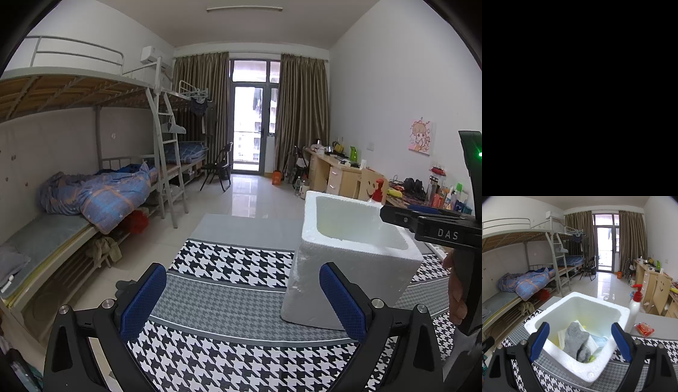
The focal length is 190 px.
**Question:** Measure how far the point at (265, 274) and the houndstooth-covered counter @ (228, 265) are from each other.
**Answer:** 0.078m.

**Question:** Any idea how far the point at (175, 347) is from the point at (154, 238)?
**Answer:** 1.682m.

**Question:** Give the depth of the point at (187, 236) relative to the camera.
**Answer:** 1.789m.

**Question:** What's the camera depth reading for the houndstooth-covered counter @ (228, 265)?
**Answer:** 0.377m.

**Question:** Where along the depth axis is the point at (154, 238), counting from the camera?
**Answer:** 1.683m.

**Question:** How far is the point at (152, 148) from me, looking through this camera?
**Answer:** 3.150m.

